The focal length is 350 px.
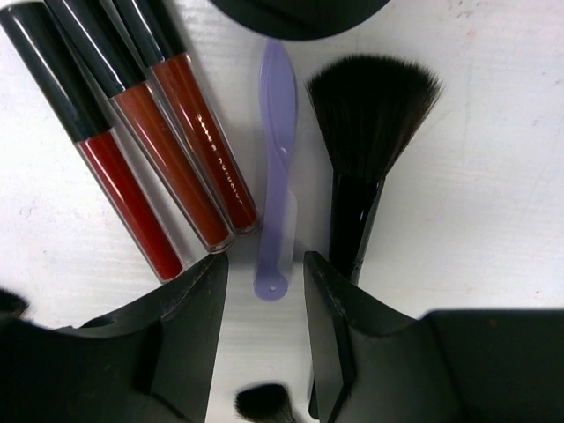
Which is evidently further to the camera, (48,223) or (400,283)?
(400,283)

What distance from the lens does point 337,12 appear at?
0.082 m

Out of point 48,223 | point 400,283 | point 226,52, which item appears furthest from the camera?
point 400,283

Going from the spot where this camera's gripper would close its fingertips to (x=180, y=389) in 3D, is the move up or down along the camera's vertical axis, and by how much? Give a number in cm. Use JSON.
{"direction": "down", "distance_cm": 2.3}

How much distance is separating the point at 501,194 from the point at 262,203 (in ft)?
0.324

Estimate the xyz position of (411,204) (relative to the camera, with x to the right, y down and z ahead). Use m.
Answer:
(0.054, -0.005, 0.140)

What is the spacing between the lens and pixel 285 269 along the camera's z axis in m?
0.150

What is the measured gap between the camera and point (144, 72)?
105 mm

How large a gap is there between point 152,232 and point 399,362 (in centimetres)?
10.6

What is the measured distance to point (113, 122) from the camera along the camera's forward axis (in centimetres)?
11.6

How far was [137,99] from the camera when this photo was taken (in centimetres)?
10.5

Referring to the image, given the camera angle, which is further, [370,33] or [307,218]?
[307,218]

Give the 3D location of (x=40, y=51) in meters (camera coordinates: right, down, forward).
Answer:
(-0.068, -0.047, 0.096)

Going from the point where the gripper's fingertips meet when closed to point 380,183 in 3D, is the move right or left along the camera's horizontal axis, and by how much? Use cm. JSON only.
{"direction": "right", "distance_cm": 4.3}

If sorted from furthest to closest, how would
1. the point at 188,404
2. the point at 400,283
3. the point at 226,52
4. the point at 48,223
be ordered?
the point at 400,283 → the point at 48,223 → the point at 226,52 → the point at 188,404

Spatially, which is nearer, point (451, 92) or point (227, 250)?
point (451, 92)

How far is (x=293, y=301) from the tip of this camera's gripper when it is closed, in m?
0.029

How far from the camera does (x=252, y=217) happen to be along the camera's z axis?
133 millimetres

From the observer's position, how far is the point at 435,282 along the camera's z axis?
0.533ft

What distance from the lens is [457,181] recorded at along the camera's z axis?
136 mm

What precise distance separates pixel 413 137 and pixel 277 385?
15.0 cm

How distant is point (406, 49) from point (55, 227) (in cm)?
14.6

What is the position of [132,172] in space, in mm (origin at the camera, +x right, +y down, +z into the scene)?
(-52, -16, 123)

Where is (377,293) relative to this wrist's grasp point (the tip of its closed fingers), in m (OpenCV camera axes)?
(0.053, 0.020, 0.015)

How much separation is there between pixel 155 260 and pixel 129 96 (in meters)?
0.059

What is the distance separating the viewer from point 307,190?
13.4 cm

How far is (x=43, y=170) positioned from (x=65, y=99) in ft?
0.114
